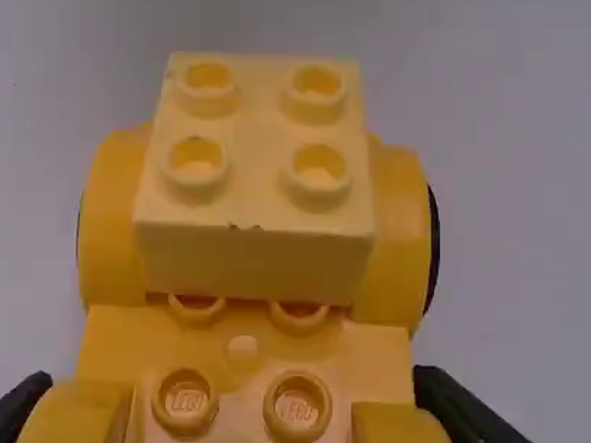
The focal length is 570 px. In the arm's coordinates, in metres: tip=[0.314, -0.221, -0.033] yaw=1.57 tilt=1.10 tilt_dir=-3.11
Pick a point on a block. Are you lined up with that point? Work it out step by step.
Block: at (254, 262)
Going straight down, the gripper lands at: (234, 401)
Offset right in the image ≈ 0.005 m
Offset up in the image ≈ 0.010 m
Image right, in the arm's axes = (cos(yaw), sin(yaw)) = (cos(1.57), sin(1.57)) = (0.001, 1.000)
Image up, in the arm's axes = (-sin(yaw), cos(yaw)) = (-1.000, 0.001)
Move = offset right * image right + offset up * image up = 0.005 * (0.001, 1.000) + 0.010 * (-1.000, 0.001) = (-0.010, 0.005) m
New position = tip + move = (0.314, -0.221) + (-0.010, 0.005) = (0.304, -0.216) m
Length of the move = sqrt((-0.010)^2 + 0.005^2) = 0.011 m
Lined up (within 0.02 m)? 0.011 < 0.02, so yes
